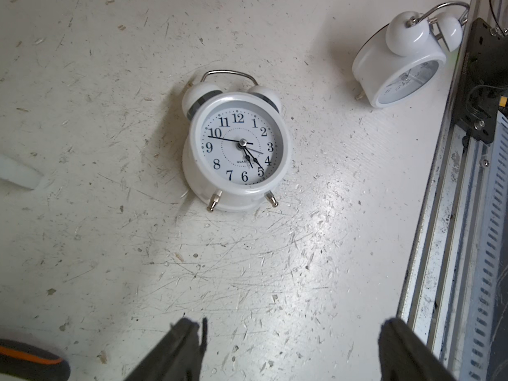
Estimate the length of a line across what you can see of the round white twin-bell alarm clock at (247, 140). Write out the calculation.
True size ≈ 8.0 cm
Edge pixels: (186, 140), (290, 140)
Apparent size = 290 - 186 = 104 px
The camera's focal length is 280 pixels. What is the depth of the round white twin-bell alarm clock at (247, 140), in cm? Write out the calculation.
Depth = focal length * true size / apparent size = 280 * 8.0 / 104 = 21.5 cm
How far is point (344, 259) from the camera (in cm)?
27.2
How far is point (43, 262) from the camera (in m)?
0.188
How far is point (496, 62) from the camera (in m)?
0.357
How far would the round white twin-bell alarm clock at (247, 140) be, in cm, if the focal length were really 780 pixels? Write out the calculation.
Depth = focal length * true size / apparent size = 780 * 8.0 / 104 = 60.0 cm
